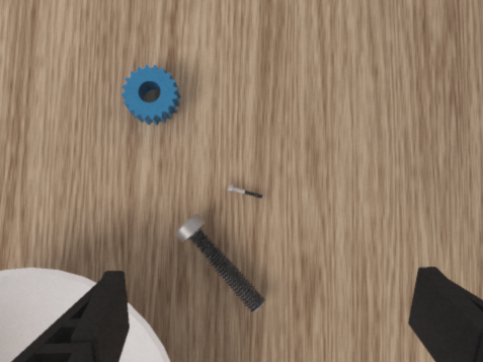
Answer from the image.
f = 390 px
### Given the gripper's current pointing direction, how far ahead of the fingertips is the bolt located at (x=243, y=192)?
0.132 m forward.

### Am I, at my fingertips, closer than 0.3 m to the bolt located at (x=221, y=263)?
Yes.

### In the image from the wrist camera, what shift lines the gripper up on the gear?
Roughly 0.059 m left and 0.049 m up.

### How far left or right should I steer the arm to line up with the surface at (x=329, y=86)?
0.059 m right.

